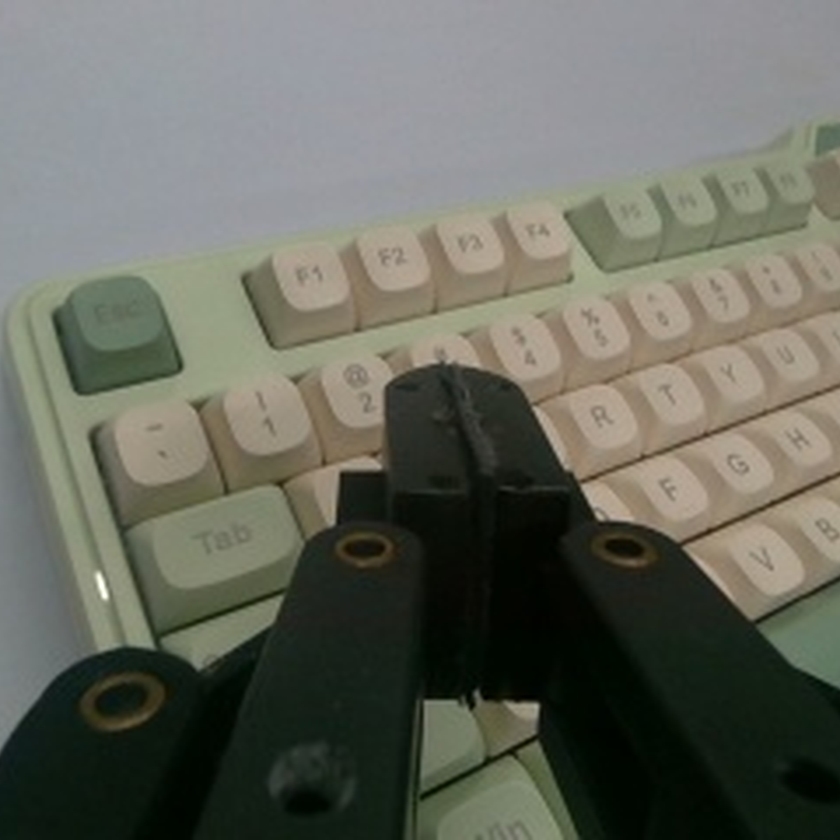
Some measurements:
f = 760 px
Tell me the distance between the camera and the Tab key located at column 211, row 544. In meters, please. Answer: 0.122 metres
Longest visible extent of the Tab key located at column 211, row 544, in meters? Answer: 0.026 metres
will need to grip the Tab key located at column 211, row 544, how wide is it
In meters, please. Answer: 0.017 metres
